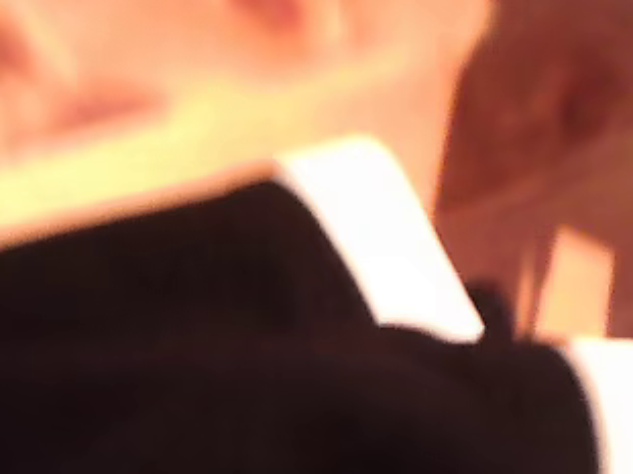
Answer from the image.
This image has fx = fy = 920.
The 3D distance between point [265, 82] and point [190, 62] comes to 1.9 cm.
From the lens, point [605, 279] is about 26.8 cm away.
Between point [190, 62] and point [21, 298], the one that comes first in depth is point [21, 298].
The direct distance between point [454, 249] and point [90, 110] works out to 9.8 cm.
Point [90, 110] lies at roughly 21.0 cm from the camera.
